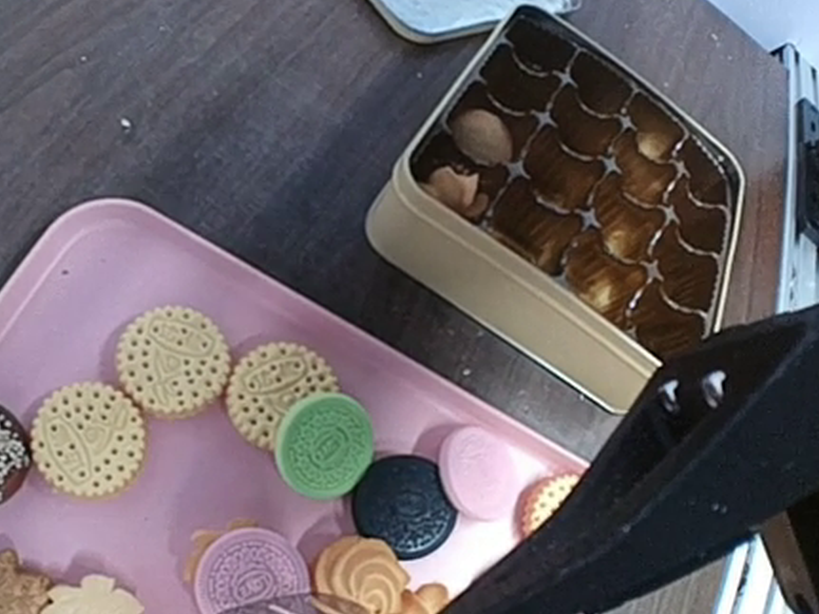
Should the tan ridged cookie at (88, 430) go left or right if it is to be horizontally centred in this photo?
Right
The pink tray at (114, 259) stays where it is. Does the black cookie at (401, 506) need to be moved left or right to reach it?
Left
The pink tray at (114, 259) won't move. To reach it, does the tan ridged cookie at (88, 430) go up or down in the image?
Up
